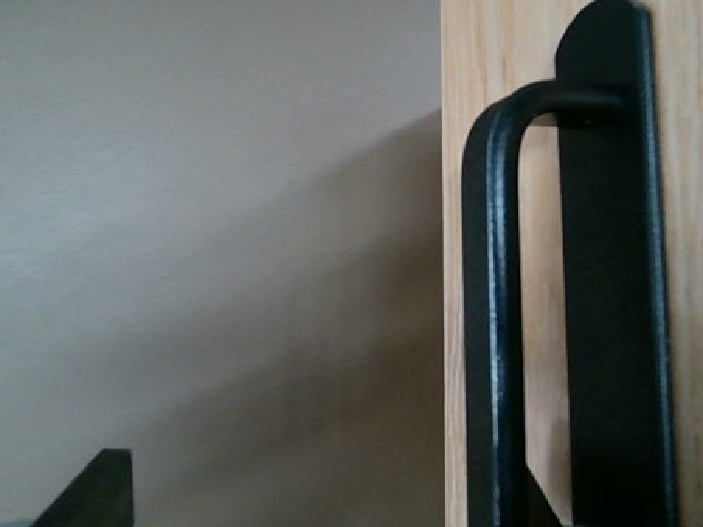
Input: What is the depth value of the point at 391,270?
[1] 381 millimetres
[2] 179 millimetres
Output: 1
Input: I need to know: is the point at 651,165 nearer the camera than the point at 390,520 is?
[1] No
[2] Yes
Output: 2
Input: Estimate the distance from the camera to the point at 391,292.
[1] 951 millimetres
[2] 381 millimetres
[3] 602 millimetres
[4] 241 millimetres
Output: 2
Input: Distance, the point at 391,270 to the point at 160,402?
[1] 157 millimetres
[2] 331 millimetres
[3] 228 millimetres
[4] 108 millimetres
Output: 1
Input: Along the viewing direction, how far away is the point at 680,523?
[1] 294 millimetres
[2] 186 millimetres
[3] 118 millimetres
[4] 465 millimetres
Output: 3
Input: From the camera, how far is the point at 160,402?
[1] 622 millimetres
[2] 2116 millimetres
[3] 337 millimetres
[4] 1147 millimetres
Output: 3
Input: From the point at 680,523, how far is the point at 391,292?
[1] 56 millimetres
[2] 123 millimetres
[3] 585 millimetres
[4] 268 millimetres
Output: 4
